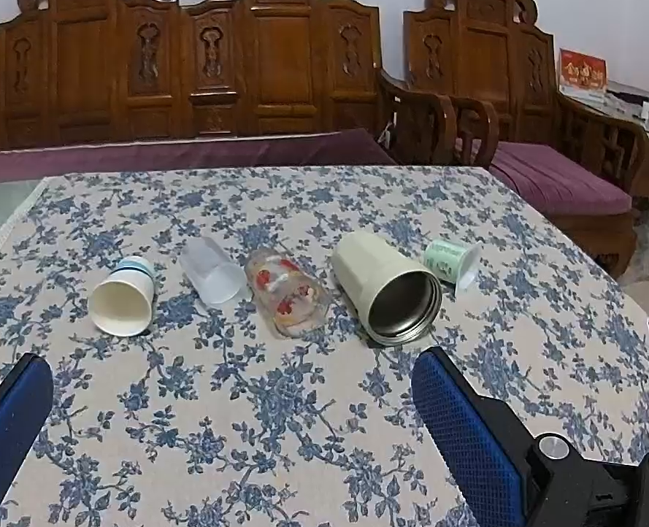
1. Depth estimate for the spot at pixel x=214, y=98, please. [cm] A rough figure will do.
141 centimeters
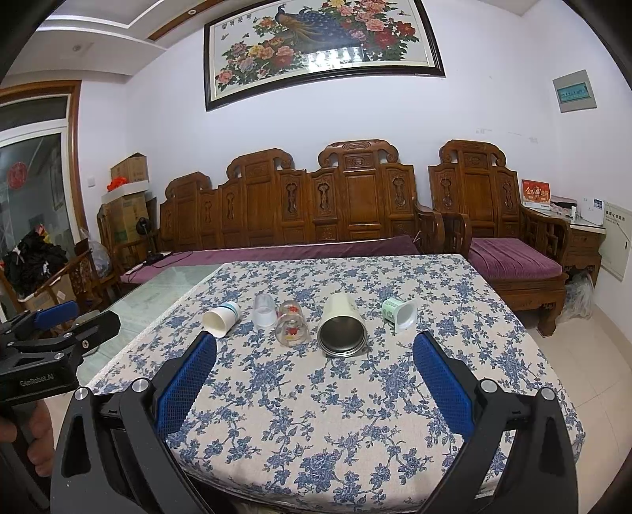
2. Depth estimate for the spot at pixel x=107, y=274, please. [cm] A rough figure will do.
147 centimeters
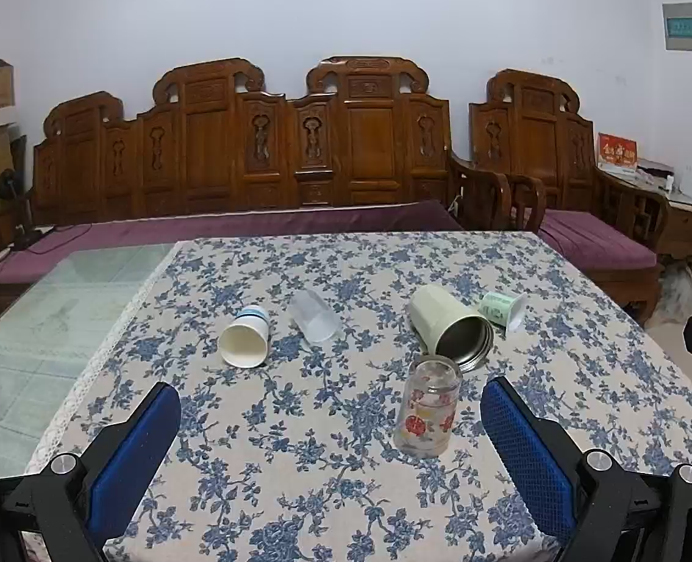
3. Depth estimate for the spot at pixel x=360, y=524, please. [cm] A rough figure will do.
30 centimeters
